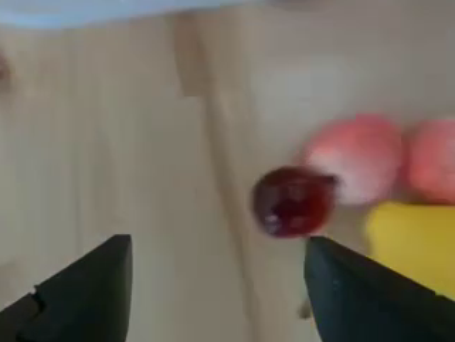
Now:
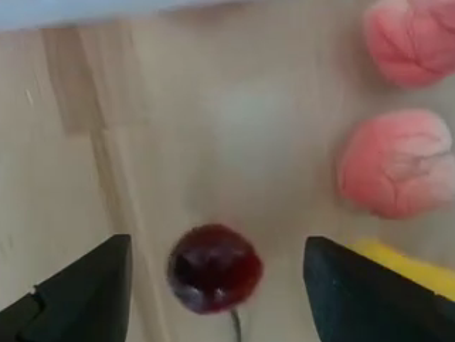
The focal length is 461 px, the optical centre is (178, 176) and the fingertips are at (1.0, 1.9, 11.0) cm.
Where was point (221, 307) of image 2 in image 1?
[296, 232]
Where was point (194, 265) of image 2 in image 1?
[271, 199]
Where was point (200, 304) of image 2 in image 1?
[277, 229]
